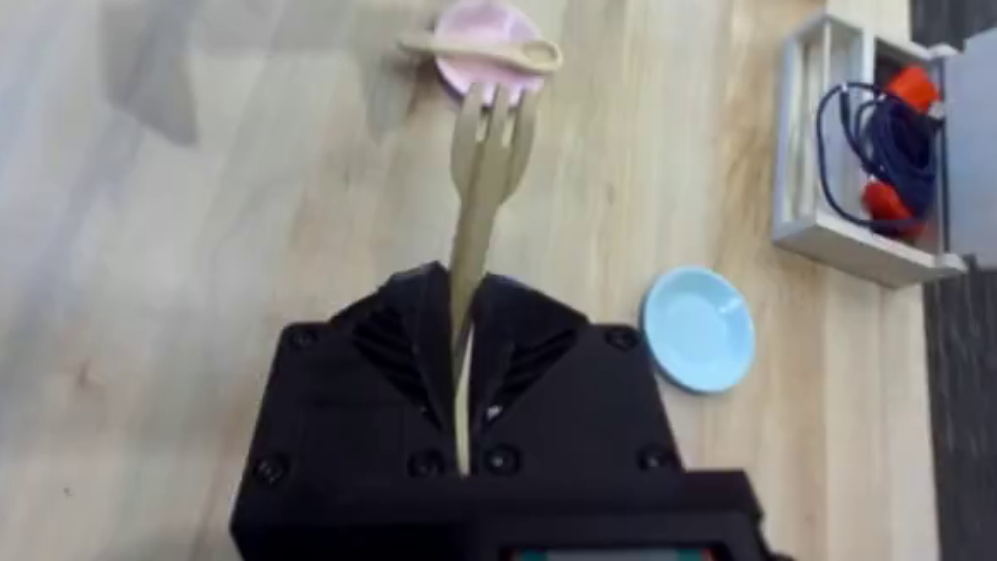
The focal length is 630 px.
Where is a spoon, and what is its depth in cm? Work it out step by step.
Position in the image: (534, 55)
Endpoints: (403, 49), (561, 58)
Apparent size = √((561 − 403)² + (58 − 49)²) = 158 px
Physical size ≈ 10.7 cm
Distance = focal length × physical size / apparent size = 630 × 10.7 / 158 = 42.7 cm
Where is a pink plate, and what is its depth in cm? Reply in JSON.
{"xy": [479, 19], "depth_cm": 42.1}
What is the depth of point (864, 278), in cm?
45.9
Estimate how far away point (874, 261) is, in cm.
43.4
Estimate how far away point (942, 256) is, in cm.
41.9
